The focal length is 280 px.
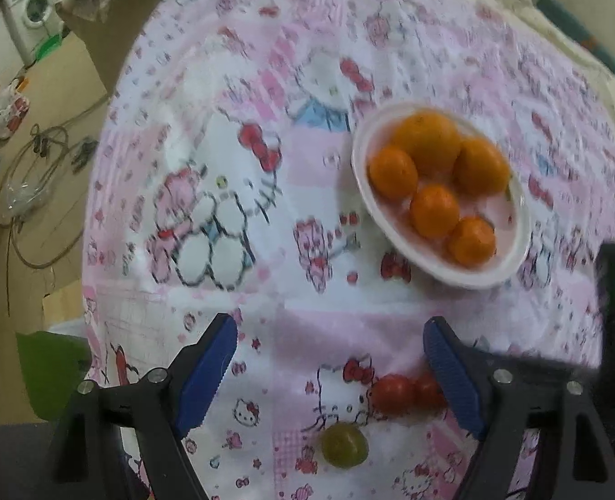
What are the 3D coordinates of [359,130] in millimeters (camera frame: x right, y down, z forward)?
(43, -101, 219)

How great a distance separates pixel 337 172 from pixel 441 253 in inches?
4.28

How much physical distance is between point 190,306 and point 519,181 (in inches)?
12.95

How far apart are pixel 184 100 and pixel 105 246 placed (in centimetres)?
15.1

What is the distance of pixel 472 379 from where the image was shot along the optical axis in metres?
0.066

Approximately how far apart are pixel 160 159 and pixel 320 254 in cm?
15.0

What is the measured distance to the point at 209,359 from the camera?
87 mm

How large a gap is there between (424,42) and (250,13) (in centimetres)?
26.1

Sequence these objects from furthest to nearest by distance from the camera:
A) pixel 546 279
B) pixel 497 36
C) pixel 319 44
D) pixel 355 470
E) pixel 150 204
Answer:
pixel 497 36 → pixel 319 44 → pixel 546 279 → pixel 150 204 → pixel 355 470

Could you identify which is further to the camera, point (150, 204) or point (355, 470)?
point (150, 204)

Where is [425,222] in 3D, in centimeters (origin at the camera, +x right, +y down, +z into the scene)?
(8.9, -2.0, 19.7)

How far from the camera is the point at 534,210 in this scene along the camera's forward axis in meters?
0.239

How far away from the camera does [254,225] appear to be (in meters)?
0.180

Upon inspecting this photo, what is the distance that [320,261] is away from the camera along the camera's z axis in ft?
0.647

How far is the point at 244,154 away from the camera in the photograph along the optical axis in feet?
0.637

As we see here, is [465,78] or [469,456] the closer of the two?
[469,456]

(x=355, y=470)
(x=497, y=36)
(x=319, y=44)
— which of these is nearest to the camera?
(x=355, y=470)

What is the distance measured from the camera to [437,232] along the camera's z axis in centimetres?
19.9

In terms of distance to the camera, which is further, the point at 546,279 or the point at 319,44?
the point at 319,44

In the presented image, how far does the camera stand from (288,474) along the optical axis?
140 millimetres

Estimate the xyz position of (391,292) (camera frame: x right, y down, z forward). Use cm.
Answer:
(6.3, 3.2, 20.1)

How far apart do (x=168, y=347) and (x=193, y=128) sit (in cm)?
16.5

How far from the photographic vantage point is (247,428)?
0.479ft
